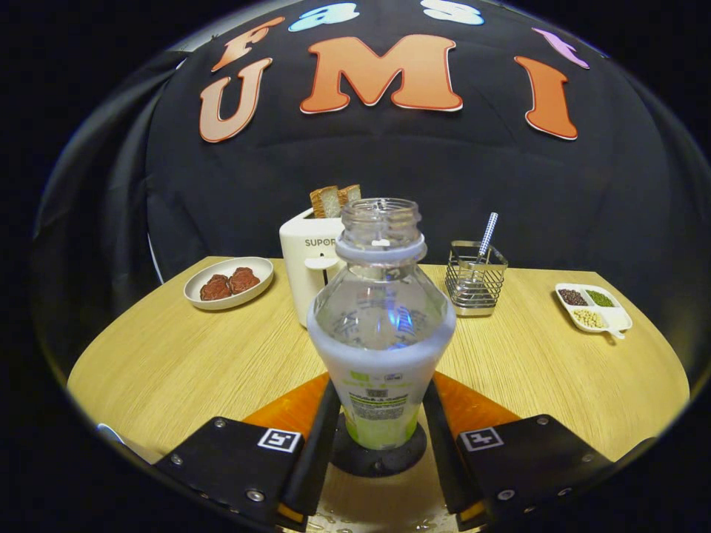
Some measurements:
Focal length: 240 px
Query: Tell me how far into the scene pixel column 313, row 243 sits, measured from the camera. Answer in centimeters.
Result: Close to 24.5 cm.
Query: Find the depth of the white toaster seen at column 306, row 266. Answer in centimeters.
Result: Looks like 25.6 cm.
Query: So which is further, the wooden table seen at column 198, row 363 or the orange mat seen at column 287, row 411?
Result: The wooden table is deeper.
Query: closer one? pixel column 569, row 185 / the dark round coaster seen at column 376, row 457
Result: The dark round coaster seen at column 376, row 457.
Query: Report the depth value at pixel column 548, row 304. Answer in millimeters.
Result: I'd say 329 mm.
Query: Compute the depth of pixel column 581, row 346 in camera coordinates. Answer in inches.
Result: Pixel column 581, row 346 sits about 8.3 in away.
